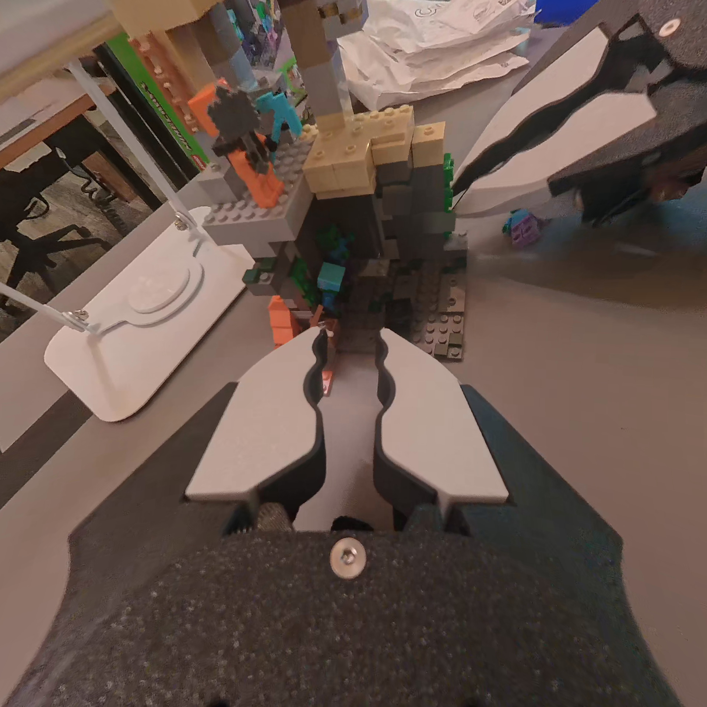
Depth to point <24, 200>, please. In millimetres, please.
1182

whats closer to the camera point <273, 189> or point <234, 488>
point <234, 488>

From the camera, how far is point <342, 215>? In millimetres, please.
187

